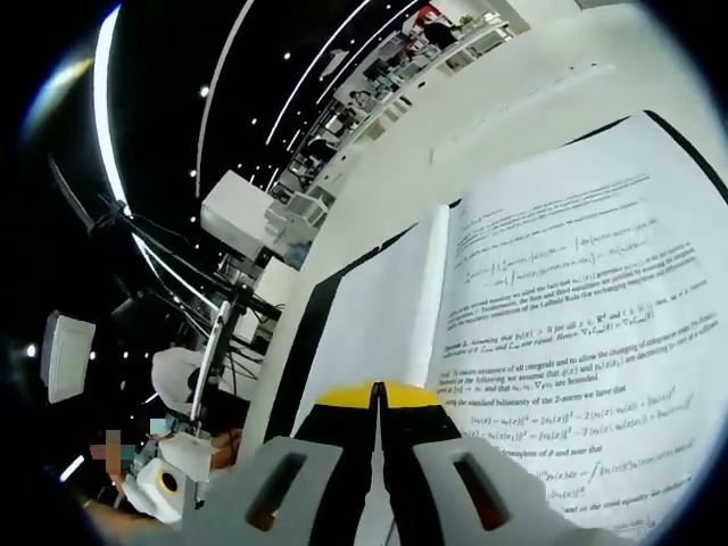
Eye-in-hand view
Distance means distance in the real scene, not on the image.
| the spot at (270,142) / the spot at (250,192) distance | 147 cm |
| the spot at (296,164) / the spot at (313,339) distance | 528 cm |
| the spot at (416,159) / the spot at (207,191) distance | 496 cm |
